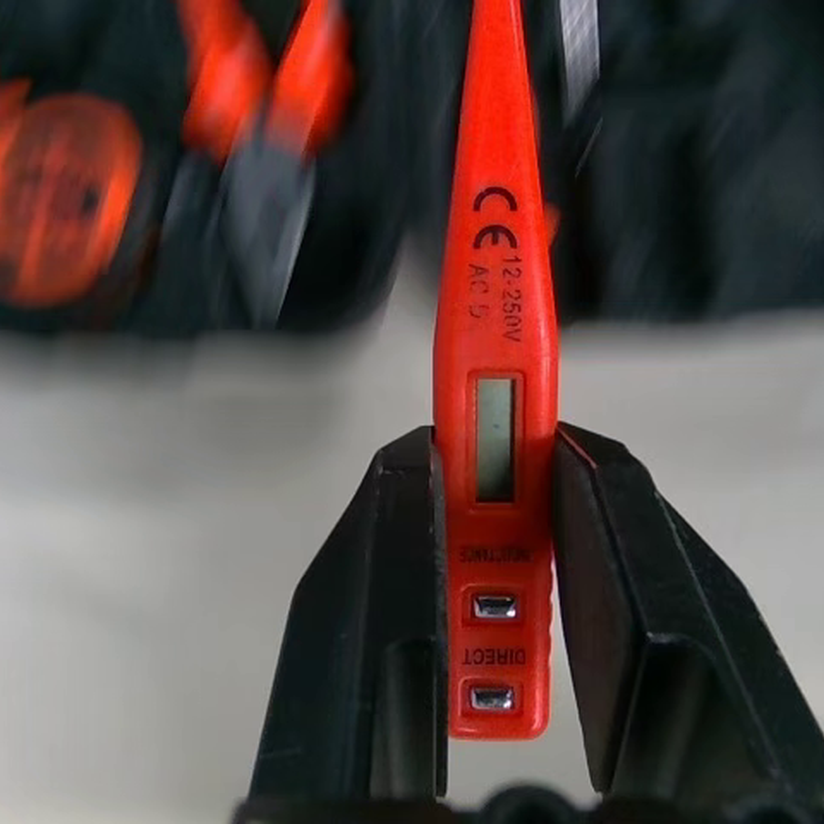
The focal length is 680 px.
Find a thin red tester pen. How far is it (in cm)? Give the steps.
Pixel: (496, 347)
Endpoints: (435, 369), (557, 369)
Size in the image = 557 - 435 = 122 px
Actual size ≈ 1.7 cm
Depth = focal length * actual size / size in the image = 680 * 1.7 / 122 = 9.5 cm
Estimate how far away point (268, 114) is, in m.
0.176
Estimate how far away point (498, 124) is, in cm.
9.1
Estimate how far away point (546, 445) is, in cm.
9.2
